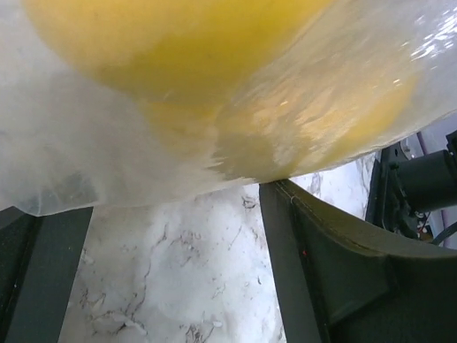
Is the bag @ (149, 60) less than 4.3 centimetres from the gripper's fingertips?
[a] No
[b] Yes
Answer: a
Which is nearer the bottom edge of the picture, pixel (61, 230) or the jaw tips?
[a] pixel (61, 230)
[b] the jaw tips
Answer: a
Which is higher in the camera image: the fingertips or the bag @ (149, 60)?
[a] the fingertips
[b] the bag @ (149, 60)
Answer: b
